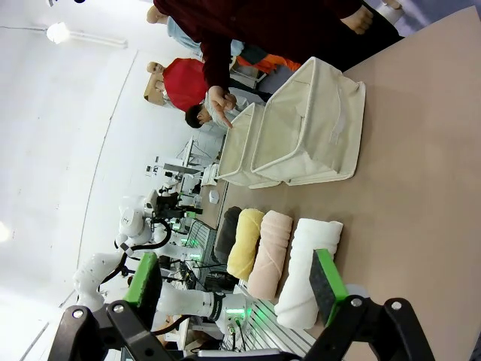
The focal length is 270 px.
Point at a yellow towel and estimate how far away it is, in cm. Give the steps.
Position in the image: (243, 253)
Edge pixels: (236, 277), (253, 209)
Apparent size = sqrt((253 - 236)^2 + (277 - 209)^2) = 70 px
Physical size: about 21.2 cm
Distance = focal length * physical size / apparent size = 270 * 21.2 / 70 = 81.8 cm
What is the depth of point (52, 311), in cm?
330.2
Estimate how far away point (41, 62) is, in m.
4.12
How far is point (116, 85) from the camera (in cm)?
477.0
